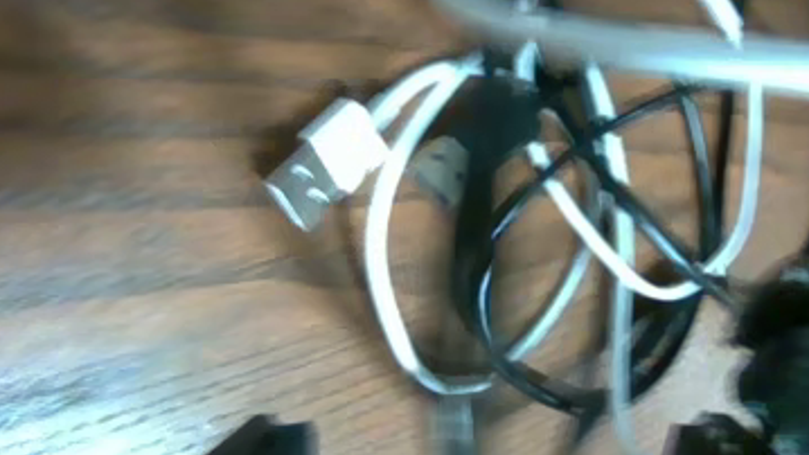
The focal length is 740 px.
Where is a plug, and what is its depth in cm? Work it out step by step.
Pixel: (318, 176)
Opposite edges: (279, 206), (371, 119)
Size in pixels = sqrt((371 - 279)^2 + (206 - 119)^2) = 127 px
True size: about 2.6 cm
Distance from the camera = focal length * true size / size in pixels = 740 * 2.6 / 127 = 15.1 cm
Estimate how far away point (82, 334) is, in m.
0.13
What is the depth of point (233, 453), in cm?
7.9
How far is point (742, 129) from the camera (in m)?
0.27
